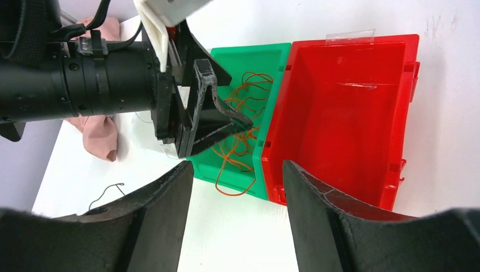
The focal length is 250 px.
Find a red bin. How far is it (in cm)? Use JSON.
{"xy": [337, 128], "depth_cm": 30.0}
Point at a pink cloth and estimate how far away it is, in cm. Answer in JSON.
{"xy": [97, 127], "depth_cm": 51.0}
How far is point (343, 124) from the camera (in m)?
0.30
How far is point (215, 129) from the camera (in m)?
0.23
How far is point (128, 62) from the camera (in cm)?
17.7
